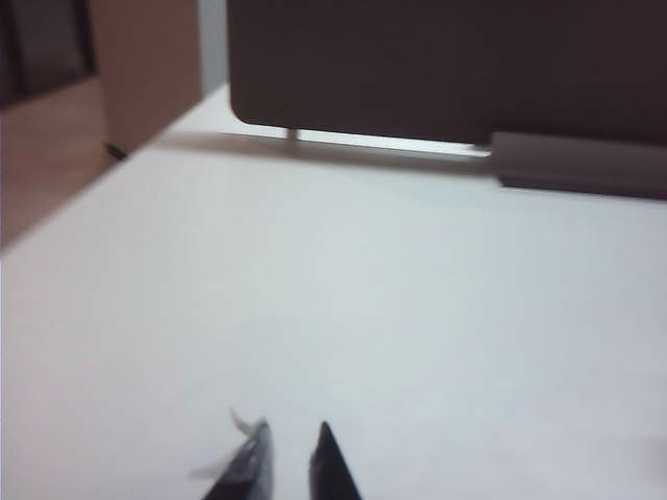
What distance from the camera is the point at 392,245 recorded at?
49.9cm

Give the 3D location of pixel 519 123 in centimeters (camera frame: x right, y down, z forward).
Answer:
(27.4, -19.8, 73.6)

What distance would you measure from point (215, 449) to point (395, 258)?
10.37 inches

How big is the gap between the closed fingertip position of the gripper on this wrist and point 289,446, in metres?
0.196

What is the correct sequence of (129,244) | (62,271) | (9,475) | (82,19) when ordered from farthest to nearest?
(82,19), (129,244), (62,271), (9,475)

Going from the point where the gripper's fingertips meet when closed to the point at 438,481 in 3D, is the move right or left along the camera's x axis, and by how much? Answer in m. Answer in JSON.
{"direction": "right", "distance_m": 0.062}

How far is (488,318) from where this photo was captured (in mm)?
401

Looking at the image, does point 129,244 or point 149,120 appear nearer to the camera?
point 129,244

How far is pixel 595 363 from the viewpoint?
0.362 meters

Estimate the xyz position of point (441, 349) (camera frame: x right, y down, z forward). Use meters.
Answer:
(0.075, 0.075, 0.360)

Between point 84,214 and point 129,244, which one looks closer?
point 129,244

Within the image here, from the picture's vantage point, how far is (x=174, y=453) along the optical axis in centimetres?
26.3

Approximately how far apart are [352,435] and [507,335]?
0.165 metres

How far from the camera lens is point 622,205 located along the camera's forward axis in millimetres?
656

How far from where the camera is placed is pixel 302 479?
25.7cm

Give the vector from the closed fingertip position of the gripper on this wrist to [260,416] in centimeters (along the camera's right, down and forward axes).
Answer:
(-4.1, 6.3, 19.6)

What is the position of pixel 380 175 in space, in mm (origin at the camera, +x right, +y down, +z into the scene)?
(56, -110, 685)

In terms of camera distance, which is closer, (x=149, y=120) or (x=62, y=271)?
(x=62, y=271)

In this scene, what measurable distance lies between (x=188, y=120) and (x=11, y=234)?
140.2cm

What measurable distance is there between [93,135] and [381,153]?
2.694 metres

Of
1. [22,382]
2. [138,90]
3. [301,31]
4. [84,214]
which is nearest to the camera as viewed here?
[22,382]

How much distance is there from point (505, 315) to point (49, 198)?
2262mm

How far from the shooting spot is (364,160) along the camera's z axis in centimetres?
73.6

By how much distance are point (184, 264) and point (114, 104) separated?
7.810 ft

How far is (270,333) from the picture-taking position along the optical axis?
0.359 meters

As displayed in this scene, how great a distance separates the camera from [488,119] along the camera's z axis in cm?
73.6

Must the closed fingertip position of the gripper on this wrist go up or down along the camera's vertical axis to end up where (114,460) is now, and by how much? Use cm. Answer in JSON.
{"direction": "down", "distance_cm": 7.5}
